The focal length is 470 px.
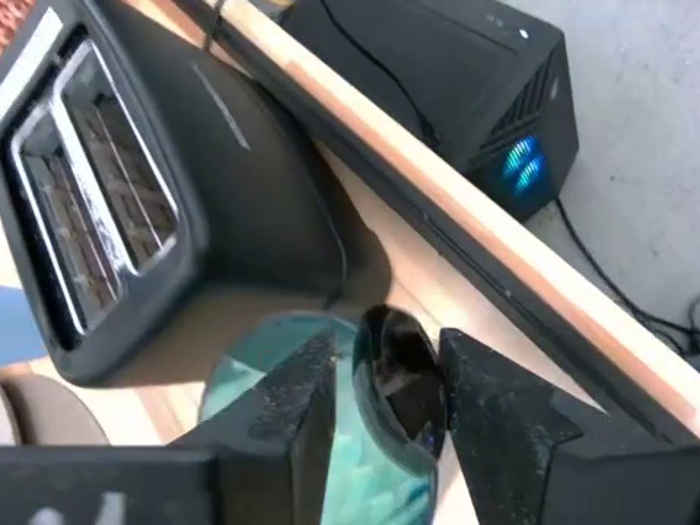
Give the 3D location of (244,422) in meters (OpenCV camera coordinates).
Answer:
(-0.014, 0.022, 0.064)

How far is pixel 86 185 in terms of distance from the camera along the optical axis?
0.24 m

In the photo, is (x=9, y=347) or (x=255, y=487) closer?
(x=255, y=487)

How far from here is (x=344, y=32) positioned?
0.75 metres

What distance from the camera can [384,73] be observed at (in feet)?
2.33

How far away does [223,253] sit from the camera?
0.19 m

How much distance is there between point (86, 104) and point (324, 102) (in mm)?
157

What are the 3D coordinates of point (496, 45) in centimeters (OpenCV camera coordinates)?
(20.5, -30.2, 65.6)

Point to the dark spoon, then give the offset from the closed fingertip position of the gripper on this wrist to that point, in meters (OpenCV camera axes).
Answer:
(391, 368), offset (-0.001, 0.004, -0.005)

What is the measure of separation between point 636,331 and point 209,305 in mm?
212

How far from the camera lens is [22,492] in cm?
3.3

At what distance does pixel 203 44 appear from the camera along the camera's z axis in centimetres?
43.6

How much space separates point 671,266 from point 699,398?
81.5 centimetres

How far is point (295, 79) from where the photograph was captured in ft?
1.19

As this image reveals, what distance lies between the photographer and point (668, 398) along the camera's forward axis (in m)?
0.23

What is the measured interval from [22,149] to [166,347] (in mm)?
159

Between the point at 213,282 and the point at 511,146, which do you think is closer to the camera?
the point at 213,282

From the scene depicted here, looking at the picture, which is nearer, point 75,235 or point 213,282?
point 213,282
